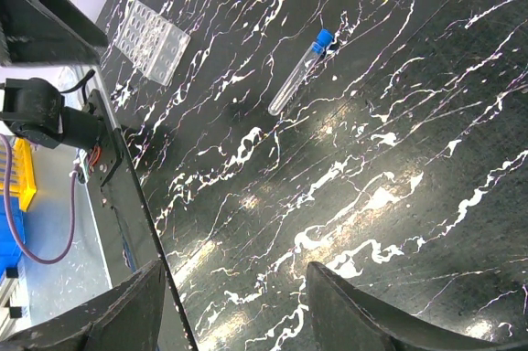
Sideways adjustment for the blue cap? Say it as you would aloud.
eight centimetres right
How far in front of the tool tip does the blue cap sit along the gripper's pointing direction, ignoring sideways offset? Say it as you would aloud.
twenty-five centimetres
